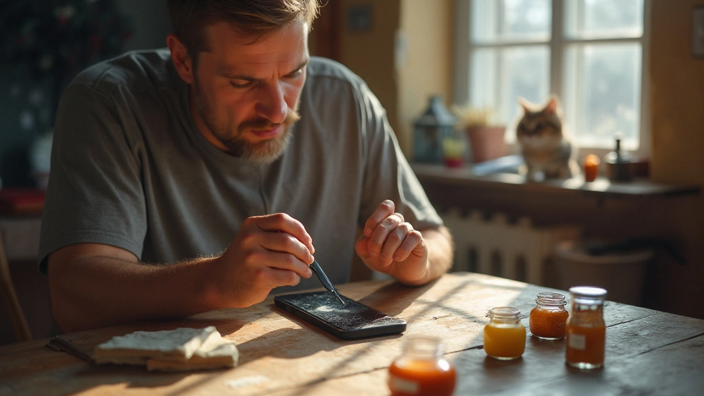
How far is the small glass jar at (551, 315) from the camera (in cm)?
115.5
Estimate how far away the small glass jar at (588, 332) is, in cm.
101.2
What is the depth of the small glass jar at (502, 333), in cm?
104.5
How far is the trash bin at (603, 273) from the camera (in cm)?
236.5
